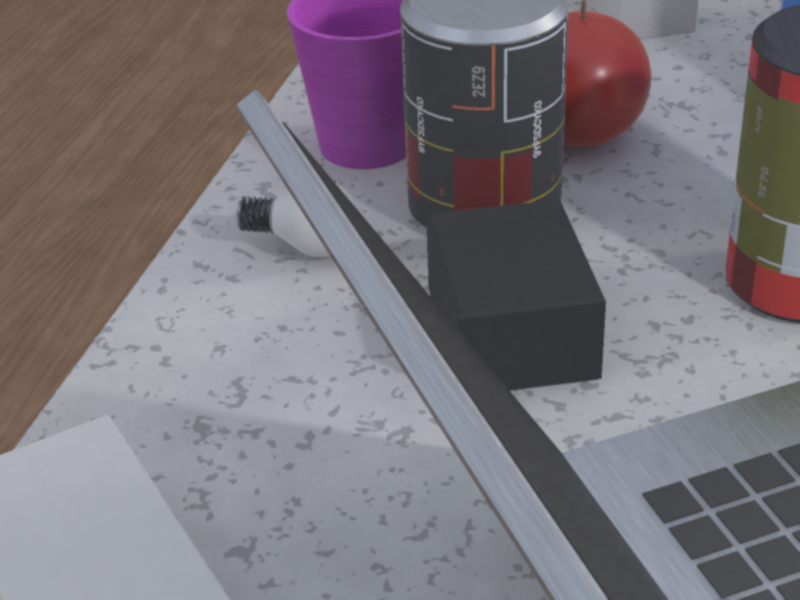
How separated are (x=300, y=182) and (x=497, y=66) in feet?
0.86

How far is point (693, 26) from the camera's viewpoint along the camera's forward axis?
84.8 centimetres

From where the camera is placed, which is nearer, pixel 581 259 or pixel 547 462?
pixel 547 462

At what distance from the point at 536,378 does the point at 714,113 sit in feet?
0.82

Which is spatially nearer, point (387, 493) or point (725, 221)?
point (387, 493)

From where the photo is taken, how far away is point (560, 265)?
0.59 m

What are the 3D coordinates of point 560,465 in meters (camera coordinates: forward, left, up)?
(0.455, -0.050, -0.052)

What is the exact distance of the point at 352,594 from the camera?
0.51 meters

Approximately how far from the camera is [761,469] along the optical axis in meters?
0.53

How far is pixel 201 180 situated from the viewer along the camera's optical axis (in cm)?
203.9

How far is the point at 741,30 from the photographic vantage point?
85.1cm

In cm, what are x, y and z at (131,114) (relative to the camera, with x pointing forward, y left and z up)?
(220.2, 40.6, 28.1)

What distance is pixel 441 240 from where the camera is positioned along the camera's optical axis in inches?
23.98

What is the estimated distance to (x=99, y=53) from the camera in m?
2.37

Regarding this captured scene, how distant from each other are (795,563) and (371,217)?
28.7 cm

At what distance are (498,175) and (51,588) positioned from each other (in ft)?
0.94
